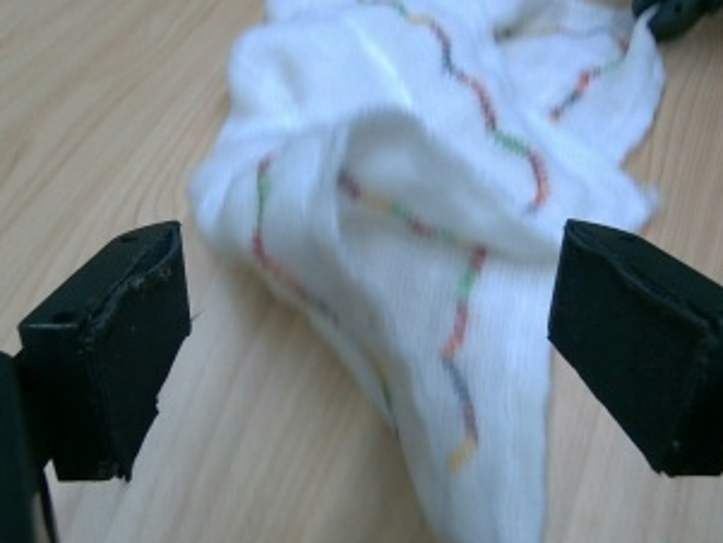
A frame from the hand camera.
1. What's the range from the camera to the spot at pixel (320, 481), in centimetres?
15.0 centimetres
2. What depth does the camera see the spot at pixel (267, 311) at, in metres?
0.178 metres
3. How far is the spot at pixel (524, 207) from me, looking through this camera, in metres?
0.176 metres
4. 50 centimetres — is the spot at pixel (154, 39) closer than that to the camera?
yes
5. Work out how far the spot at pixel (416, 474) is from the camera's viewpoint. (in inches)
5.9 inches
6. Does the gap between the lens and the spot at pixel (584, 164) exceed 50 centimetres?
no
